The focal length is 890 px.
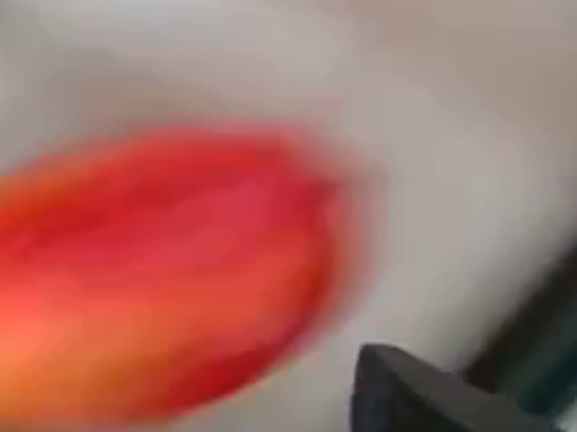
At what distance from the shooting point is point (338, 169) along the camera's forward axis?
0.226m

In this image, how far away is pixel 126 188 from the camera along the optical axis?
170 millimetres

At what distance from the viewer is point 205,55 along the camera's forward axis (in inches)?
8.27

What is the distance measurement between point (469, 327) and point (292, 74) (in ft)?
0.279

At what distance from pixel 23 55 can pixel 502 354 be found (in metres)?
0.143

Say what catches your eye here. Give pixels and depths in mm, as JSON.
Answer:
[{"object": "orange pepper", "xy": [110, 273], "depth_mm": 162}]

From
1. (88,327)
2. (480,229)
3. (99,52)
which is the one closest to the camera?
(88,327)

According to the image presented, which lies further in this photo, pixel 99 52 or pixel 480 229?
pixel 480 229

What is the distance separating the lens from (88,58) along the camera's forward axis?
8.15 inches

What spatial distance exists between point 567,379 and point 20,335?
0.142 meters

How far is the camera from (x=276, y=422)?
0.840ft

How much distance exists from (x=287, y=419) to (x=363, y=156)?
0.265ft

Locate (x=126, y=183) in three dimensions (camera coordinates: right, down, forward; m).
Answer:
(-0.032, -0.006, 0.170)

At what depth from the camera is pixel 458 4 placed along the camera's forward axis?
212mm

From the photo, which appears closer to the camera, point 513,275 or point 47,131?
point 47,131

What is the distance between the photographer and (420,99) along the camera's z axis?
0.220 m

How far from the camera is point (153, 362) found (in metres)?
0.166

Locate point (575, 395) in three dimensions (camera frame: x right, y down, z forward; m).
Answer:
(0.069, 0.045, 0.239)
